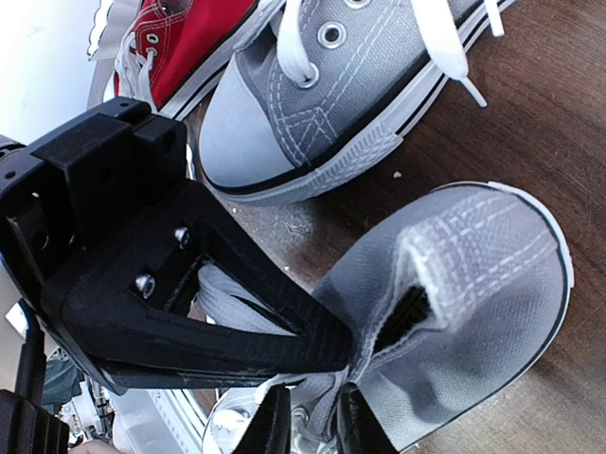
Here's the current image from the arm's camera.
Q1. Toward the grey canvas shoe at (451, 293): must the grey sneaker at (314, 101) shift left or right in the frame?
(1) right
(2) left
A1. 1

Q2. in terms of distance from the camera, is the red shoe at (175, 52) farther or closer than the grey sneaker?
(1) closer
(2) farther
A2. 2

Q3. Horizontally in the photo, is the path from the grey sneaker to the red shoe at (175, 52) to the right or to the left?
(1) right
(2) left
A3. 2

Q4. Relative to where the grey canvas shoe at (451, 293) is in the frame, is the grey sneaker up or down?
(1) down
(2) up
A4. 2

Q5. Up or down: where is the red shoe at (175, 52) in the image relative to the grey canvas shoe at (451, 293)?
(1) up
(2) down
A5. 1

